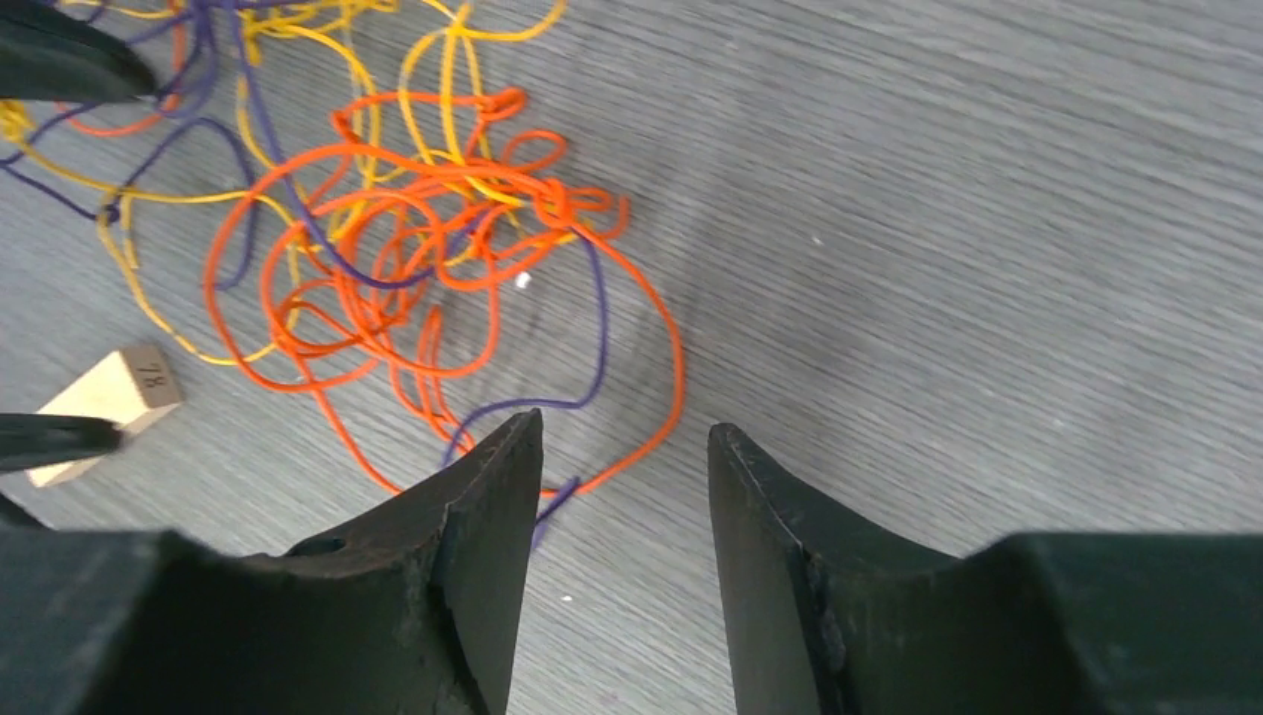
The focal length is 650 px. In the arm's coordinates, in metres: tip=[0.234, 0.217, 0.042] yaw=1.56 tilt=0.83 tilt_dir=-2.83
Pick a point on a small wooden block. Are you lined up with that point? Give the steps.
Small wooden block: at (124, 393)
Where the gripper would land if lowered straight down: (660, 409)
Gap right in the picture ≈ -0.193 m
Gap up in the picture ≈ -0.005 m, after correcting for the viewing angle (in raw pixels, the point is above the landing spot)
Picture right, in the arm's axes = (cos(yaw), sin(yaw)) = (cos(1.56), sin(1.56)) = (0.011, 1.000)
Picture up, in the arm's axes = (-sin(yaw), cos(yaw)) = (-1.000, 0.011)
Move = gap right × picture right + gap up × picture up = -0.193 × (0.011, 1.000) + (-0.005) × (-1.000, 0.011) = (0.003, -0.193) m
Goal = tip + move = (0.234, 0.217) + (0.003, -0.193) = (0.237, 0.024) m
Length of the move = √(0.003² + (-0.193)²) = 0.193 m
Lined up (within 0.02 m)? 0.193 ≥ 0.02, so no
